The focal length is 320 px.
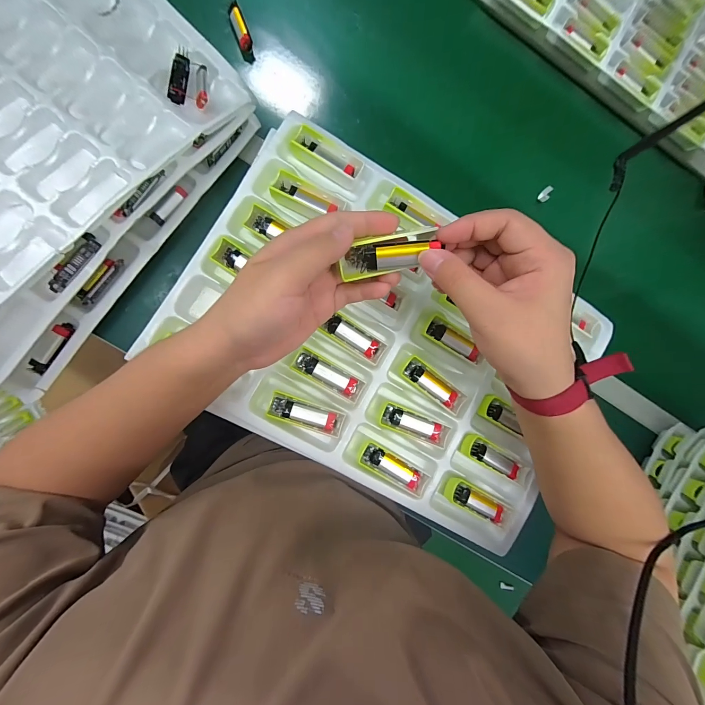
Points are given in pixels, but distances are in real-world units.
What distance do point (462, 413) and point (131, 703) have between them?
321 millimetres

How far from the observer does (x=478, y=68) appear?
592 millimetres

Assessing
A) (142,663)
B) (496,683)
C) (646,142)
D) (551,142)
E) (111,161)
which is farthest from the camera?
(551,142)

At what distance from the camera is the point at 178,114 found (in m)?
0.366

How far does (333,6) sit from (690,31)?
628 millimetres

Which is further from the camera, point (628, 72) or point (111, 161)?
point (628, 72)

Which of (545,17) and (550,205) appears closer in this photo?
(545,17)

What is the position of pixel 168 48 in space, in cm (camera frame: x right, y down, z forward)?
(-21.8, -35.9, 37.5)

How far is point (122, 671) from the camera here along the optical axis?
0.469 ft

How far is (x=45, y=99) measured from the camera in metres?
0.339

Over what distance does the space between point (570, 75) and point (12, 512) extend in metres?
0.915

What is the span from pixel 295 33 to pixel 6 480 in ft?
2.357

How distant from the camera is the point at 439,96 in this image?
0.623 m

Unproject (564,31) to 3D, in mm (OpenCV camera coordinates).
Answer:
(343, -521, 514)

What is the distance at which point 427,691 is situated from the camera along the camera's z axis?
0.596ft

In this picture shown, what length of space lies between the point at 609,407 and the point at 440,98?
652 mm

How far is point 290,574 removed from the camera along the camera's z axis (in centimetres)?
22.6

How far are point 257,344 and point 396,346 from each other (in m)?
0.175

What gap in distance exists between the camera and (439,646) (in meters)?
0.212

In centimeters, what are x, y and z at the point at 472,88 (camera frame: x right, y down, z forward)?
(23.3, -51.0, 61.5)

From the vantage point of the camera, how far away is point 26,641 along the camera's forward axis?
6.05 inches

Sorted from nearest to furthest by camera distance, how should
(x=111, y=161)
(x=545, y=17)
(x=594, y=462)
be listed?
(x=594, y=462), (x=111, y=161), (x=545, y=17)

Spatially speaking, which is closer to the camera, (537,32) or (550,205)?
(537,32)
